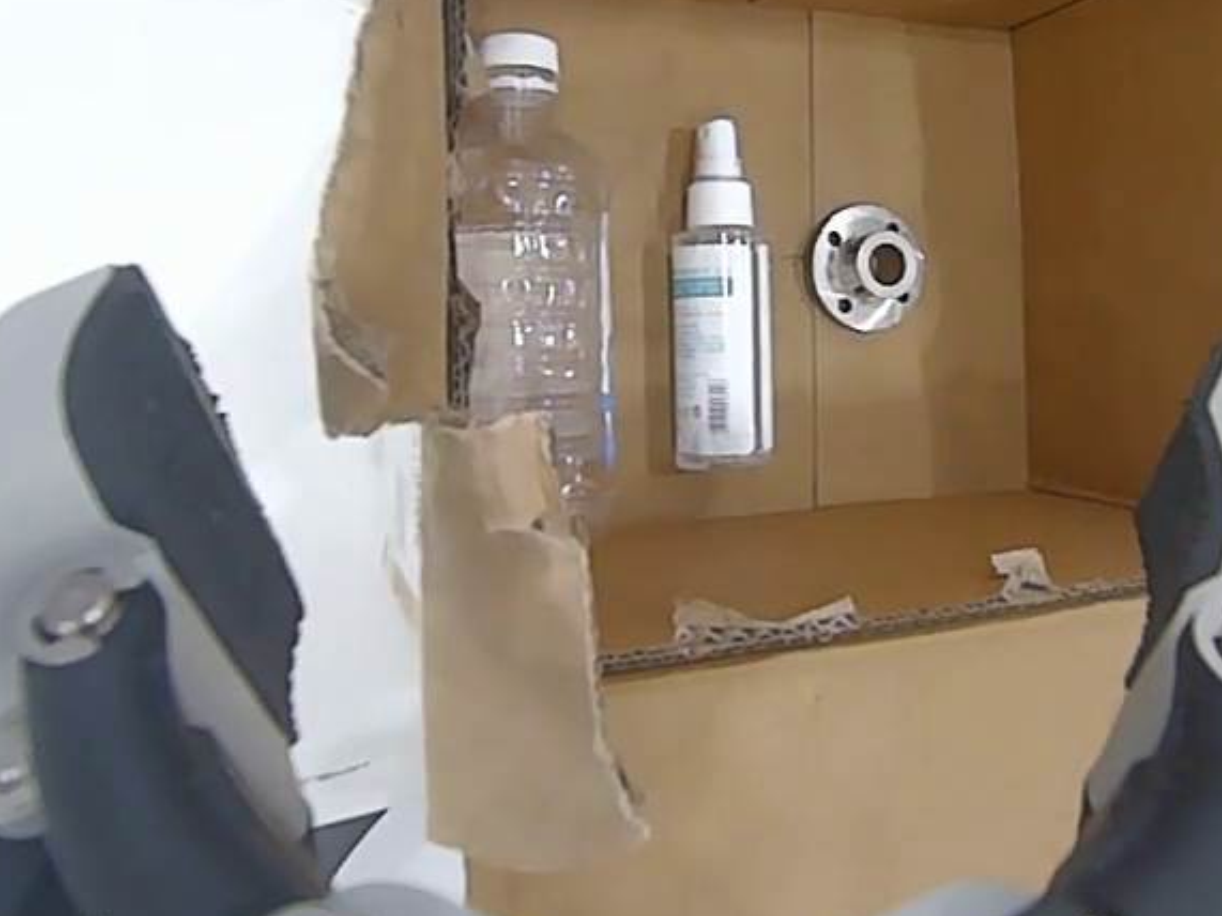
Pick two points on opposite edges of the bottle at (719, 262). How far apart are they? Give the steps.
Real span ≈ 13.8 cm
Opposite edges: (715, 118), (726, 465)
Span in pixels = √((726 - 715)² + (465 - 118)²) = 347 px
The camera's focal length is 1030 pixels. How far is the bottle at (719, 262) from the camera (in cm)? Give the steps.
Depth = focal length × real span / span in pixels = 1030 × 13.8 / 347 = 41.0 cm
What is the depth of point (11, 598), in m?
0.078
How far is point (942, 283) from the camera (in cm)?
48.1
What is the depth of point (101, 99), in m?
0.355
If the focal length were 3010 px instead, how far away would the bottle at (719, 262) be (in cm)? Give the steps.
Depth = focal length × real span / span in pixels = 3010 × 13.8 / 347 = 119.7 cm
